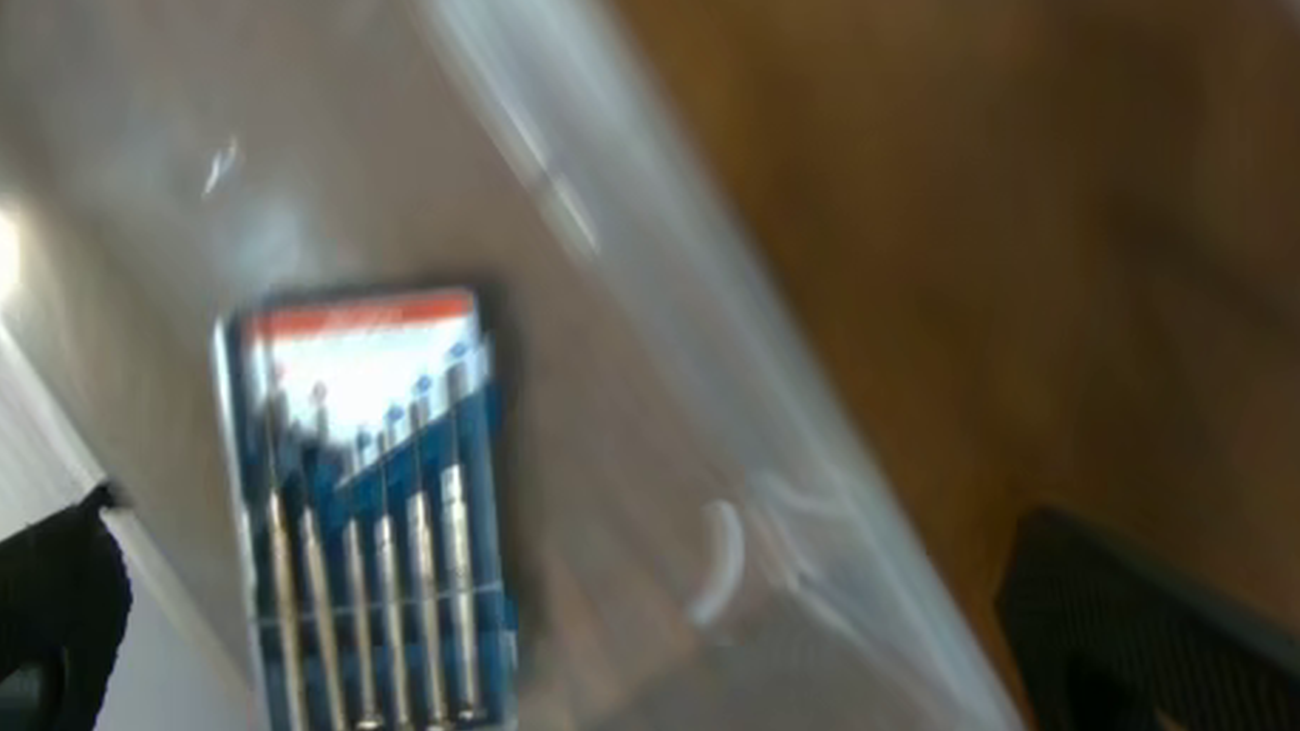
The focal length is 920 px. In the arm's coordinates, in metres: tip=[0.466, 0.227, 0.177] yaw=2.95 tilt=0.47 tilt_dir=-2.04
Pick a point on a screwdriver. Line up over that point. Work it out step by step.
Screwdriver: pixel (423, 409)
Where the gripper would land: (472, 374)
Offset right in the picture ≈ -0.015 m
Offset up in the picture ≈ -0.009 m
Picture right, in the arm's axes = (cos(yaw), sin(yaw)) = (cos(2.95), sin(2.95)) = (-0.982, 0.190)
Picture up, in the arm's axes = (-sin(yaw), cos(yaw)) = (-0.190, -0.982)
Move = offset right × picture right + offset up × picture up = -0.015 × (-0.982, 0.190) + (-0.009) × (-0.190, -0.982) = (0.016, 0.006) m
Goal = tip + move = (0.466, 0.227) + (0.016, 0.006) = (0.482, 0.233) m
Length of the move = √(0.016² + 0.006²) = 0.017 m
Lined up before the move (within 0.02 m)? 0.017 < 0.02, so yes
